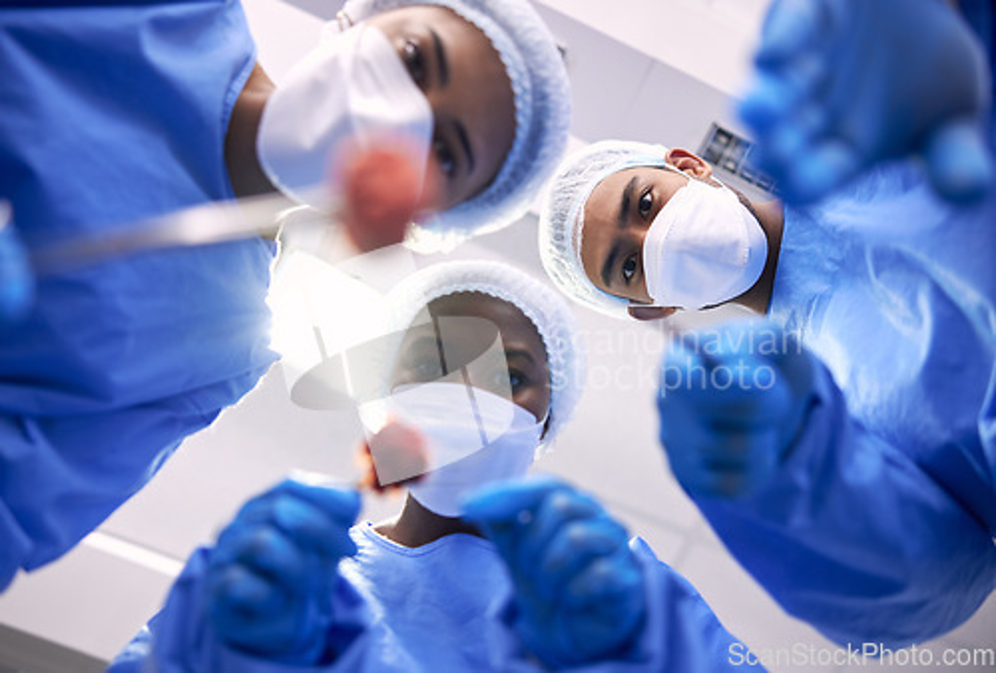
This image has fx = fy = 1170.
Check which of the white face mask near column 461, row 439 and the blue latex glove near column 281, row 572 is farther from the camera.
the white face mask
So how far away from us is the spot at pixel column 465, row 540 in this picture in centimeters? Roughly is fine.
110 centimetres
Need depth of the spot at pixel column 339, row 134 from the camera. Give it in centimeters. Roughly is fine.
90 centimetres
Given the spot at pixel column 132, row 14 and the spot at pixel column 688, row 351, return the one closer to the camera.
the spot at pixel column 688, row 351
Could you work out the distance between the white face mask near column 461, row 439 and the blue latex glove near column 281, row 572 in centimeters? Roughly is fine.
26 centimetres
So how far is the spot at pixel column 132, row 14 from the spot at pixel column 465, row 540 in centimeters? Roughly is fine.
55 centimetres
